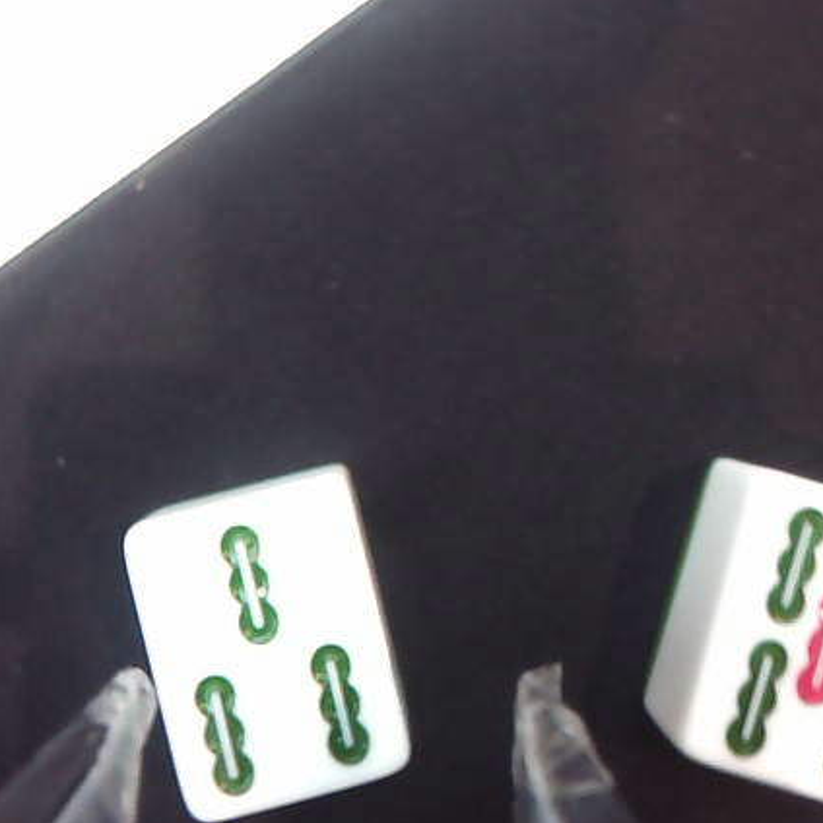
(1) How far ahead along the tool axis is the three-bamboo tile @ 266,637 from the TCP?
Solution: Still 1.0 in.
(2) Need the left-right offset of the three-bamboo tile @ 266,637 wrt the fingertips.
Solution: From here, 0.4 in to the left.
